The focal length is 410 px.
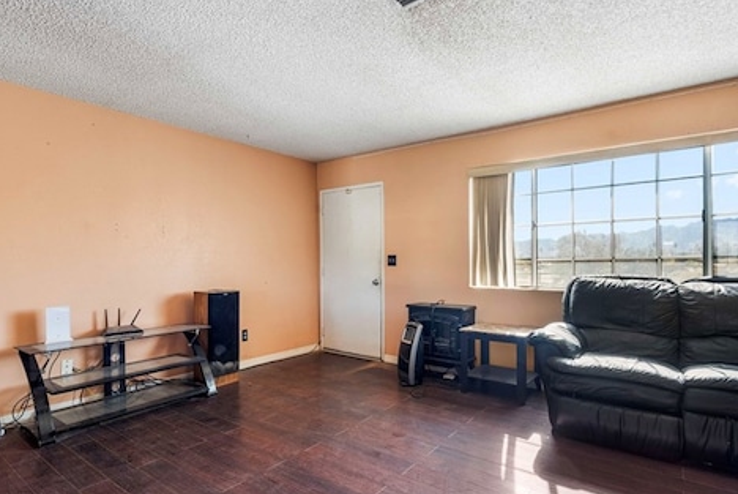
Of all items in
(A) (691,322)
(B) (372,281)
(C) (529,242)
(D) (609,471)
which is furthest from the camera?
(B) (372,281)

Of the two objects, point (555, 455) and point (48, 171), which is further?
point (48, 171)

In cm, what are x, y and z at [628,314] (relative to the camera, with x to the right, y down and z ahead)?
(197, 52, 313)

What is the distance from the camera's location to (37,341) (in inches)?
118

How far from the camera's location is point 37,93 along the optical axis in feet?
10.1

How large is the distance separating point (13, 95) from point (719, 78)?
5.22 metres

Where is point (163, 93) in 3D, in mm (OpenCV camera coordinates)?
(-1630, -1205, 3198)

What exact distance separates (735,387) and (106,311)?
14.6 ft

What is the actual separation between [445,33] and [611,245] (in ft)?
7.95

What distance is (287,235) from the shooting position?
511 cm

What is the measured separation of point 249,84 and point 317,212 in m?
2.59

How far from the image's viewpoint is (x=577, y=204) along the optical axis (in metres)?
3.80

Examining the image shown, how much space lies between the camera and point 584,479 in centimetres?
223

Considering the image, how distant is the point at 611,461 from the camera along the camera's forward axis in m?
2.42

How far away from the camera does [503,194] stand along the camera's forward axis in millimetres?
4107

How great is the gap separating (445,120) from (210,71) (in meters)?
2.14

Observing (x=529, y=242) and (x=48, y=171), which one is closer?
(x=48, y=171)

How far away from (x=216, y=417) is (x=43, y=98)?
2818mm

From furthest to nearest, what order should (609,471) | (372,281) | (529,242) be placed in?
(372,281) > (529,242) > (609,471)

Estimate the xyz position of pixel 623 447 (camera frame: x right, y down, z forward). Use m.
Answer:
(1.58, 1.25, 2.54)

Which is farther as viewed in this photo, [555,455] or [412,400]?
[412,400]

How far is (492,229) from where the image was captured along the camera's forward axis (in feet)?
13.7

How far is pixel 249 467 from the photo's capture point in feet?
7.63
